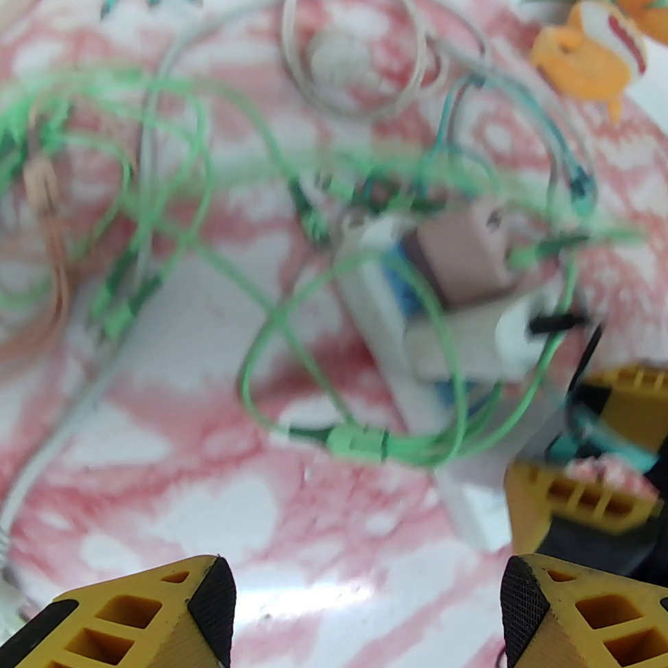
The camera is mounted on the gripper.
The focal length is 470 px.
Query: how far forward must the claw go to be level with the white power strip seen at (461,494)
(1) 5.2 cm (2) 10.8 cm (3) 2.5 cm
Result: 2
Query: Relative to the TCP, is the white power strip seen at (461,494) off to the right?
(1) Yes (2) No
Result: 1
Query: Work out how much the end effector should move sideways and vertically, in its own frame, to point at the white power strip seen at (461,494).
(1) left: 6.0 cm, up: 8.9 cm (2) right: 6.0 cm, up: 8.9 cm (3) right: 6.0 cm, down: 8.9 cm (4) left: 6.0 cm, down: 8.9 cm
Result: 3
